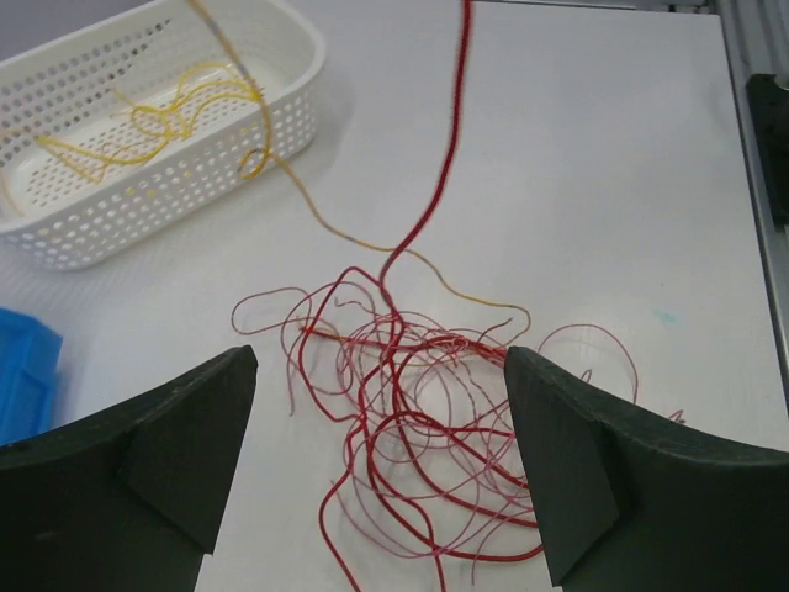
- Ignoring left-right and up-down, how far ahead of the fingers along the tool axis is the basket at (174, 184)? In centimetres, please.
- I'd say 25.4 cm.
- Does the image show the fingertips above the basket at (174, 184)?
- No.
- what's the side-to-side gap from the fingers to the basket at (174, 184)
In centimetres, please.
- About 18.3 cm to the left.
